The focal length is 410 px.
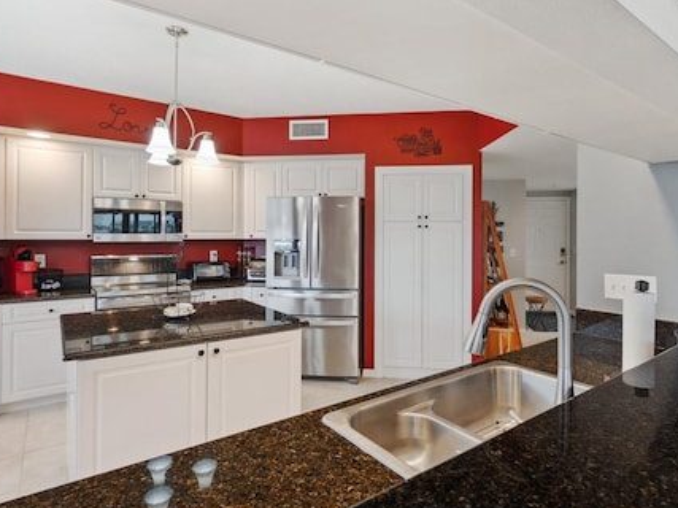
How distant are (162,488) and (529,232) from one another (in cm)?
750

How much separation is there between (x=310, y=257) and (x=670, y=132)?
116 inches

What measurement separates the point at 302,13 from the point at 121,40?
260 centimetres

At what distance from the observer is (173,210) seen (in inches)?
155

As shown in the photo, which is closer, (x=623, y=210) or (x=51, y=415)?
(x=623, y=210)

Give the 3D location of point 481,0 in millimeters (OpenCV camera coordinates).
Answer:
(182, -321, 500)

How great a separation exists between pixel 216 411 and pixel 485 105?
1.91 m

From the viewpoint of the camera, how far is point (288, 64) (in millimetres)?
2919

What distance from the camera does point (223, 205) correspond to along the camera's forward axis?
422cm

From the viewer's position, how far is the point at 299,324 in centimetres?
237

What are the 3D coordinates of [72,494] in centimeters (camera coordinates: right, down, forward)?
(-45, 40, 75)

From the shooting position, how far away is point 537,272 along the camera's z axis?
23.1ft

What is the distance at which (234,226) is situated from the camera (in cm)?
431

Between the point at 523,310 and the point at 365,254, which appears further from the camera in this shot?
the point at 523,310

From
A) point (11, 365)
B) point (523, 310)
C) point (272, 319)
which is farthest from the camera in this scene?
point (523, 310)

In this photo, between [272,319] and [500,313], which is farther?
[500,313]

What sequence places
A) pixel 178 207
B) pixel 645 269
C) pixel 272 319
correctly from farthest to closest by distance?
pixel 178 207 > pixel 272 319 > pixel 645 269

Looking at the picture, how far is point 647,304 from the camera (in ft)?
4.38

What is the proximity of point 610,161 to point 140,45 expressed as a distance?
2846 millimetres

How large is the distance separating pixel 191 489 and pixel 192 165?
3.71 metres

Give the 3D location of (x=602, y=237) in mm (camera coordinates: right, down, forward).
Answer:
(1238, -82, 1879)

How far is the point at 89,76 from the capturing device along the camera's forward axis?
10.7 feet

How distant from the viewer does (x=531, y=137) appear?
3250mm
